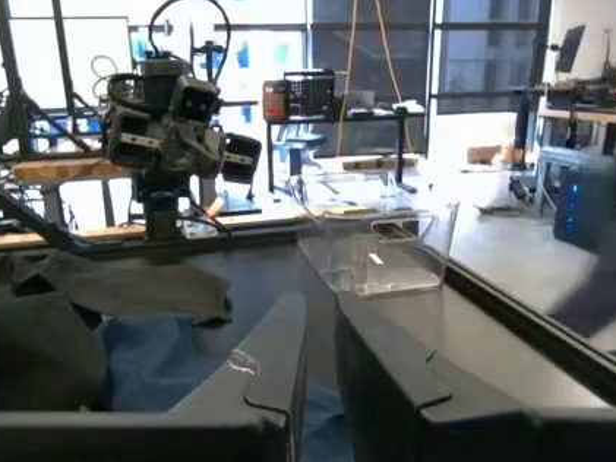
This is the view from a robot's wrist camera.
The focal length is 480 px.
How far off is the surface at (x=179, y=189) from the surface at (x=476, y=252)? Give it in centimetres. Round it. 276
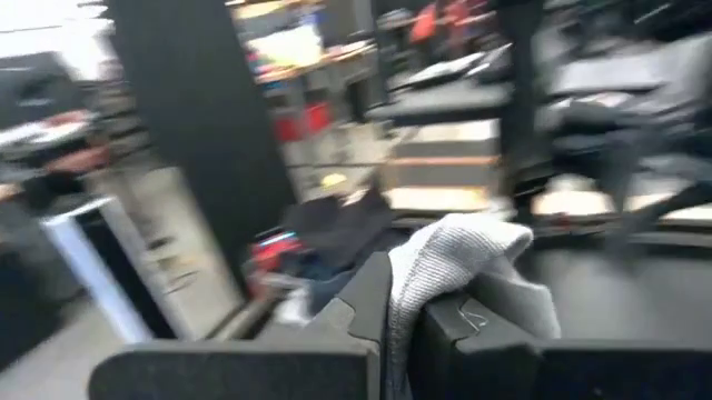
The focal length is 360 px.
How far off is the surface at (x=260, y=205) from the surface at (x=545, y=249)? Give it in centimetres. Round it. 153
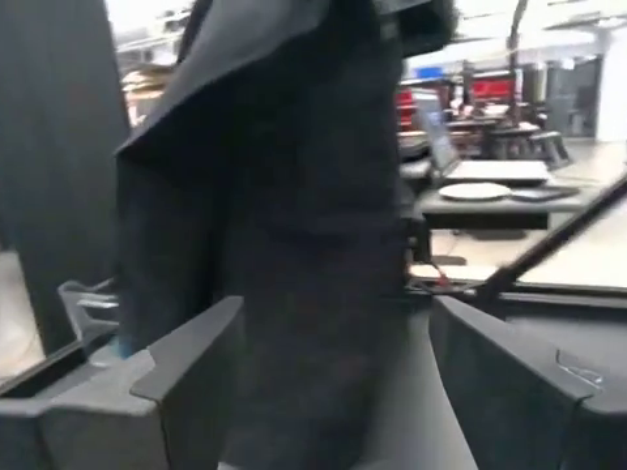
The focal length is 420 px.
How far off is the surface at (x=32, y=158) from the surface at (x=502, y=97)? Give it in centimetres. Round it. 367
